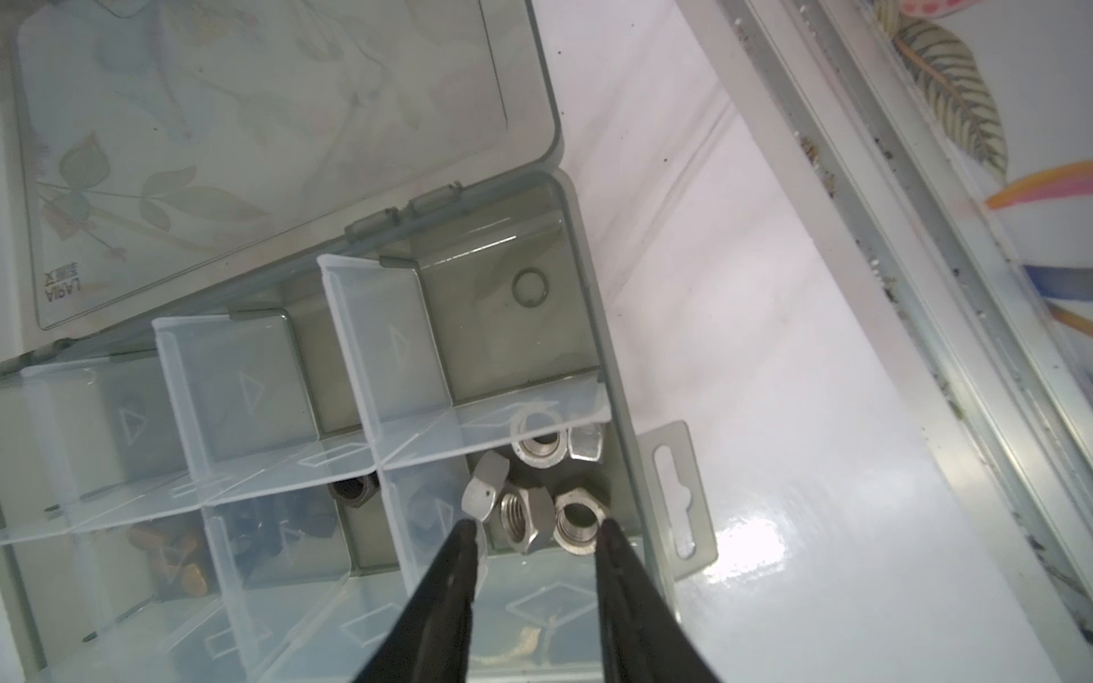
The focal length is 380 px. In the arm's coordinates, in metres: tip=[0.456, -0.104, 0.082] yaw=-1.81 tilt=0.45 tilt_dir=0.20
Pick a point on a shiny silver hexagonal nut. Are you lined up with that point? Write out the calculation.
Shiny silver hexagonal nut: pixel (491, 470)
Where the gripper would land: (566, 458)
Gap right in the picture ≈ -0.030 m
Gap up in the picture ≈ -0.004 m
Picture right, in the arm's axes = (cos(yaw), sin(yaw)) = (cos(-1.81), sin(-1.81)) = (-0.237, -0.972)
Picture up, in the arm's axes = (-sin(yaw), cos(yaw)) = (0.972, -0.237)
Move = gap right × picture right + gap up × picture up = -0.030 × (-0.237, -0.972) + (-0.004) × (0.972, -0.237) = (0.003, 0.030) m
Target = tip + move = (0.456, -0.104) + (0.003, 0.030) = (0.459, -0.074) m
Length of the move = √(0.003² + 0.030²) = 0.030 m
Lined up (within 0.02 m)? 0.030 ≥ 0.02, so no
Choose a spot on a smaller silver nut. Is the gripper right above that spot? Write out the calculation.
Smaller silver nut: pixel (544, 449)
Where the gripper would land: (566, 458)
Gap right in the picture ≈ -0.010 m
Gap up in the picture ≈ 0.003 m
Picture right, in the arm's axes = (cos(yaw), sin(yaw)) = (cos(-1.81), sin(-1.81)) = (-0.237, -0.972)
Picture up, in the arm's axes = (-sin(yaw), cos(yaw)) = (0.972, -0.237)
Move = gap right × picture right + gap up × picture up = -0.010 × (-0.237, -0.972) + 0.003 × (0.972, -0.237) = (0.005, 0.009) m
Target = tip + move = (0.456, -0.104) + (0.005, 0.009) = (0.461, -0.095) m
Length of the move = √(0.005² + 0.009²) = 0.010 m
Lined up (within 0.02 m)? 0.010 < 0.02, so yes
